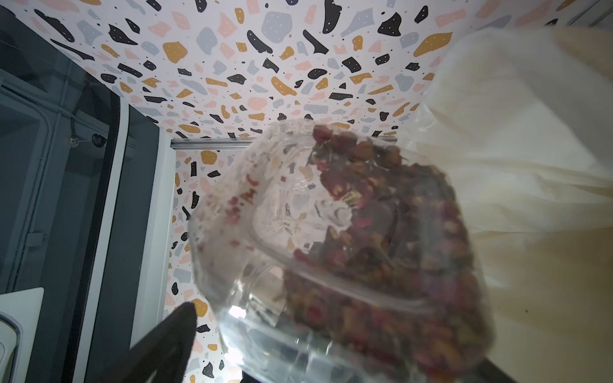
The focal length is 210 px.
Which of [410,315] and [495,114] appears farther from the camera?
[495,114]

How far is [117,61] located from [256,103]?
0.306 m

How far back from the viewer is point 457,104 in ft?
0.511

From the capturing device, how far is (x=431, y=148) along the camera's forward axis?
0.193 m

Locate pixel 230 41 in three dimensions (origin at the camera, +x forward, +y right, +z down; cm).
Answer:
(40.8, -13.5, -26.4)

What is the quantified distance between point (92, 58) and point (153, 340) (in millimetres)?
642

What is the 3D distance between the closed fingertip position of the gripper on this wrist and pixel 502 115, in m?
0.186

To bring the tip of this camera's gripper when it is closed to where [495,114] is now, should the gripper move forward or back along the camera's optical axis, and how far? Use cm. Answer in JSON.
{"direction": "forward", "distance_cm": 6.0}

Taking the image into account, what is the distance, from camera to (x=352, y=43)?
1.316 ft

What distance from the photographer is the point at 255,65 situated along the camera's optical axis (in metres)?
0.460

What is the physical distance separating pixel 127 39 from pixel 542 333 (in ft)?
2.375

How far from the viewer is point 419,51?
41.2cm

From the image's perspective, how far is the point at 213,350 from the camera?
71.0 centimetres

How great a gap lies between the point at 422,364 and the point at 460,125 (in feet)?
0.558

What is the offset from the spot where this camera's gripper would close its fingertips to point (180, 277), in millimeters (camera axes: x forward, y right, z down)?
(670, -433, 240)

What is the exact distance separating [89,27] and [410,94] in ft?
2.224

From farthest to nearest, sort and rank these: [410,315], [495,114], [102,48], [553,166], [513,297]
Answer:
[102,48], [513,297], [553,166], [495,114], [410,315]

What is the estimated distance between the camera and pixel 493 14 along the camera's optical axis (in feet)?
1.117

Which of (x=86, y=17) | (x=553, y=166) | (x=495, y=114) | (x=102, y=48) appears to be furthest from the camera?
(x=102, y=48)

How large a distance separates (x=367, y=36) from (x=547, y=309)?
426 mm

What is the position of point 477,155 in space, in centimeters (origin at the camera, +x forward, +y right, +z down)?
(19.1, 15.6, -2.9)

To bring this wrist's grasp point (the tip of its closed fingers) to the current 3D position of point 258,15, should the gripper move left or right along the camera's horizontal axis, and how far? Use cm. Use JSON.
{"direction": "left", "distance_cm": 7.3}

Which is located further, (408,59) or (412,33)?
(408,59)

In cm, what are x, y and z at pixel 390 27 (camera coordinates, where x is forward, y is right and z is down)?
(36.8, 15.3, -26.0)

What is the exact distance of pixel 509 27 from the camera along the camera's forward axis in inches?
14.15

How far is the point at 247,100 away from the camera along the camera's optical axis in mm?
576

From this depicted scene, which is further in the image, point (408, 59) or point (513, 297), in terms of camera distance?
point (408, 59)
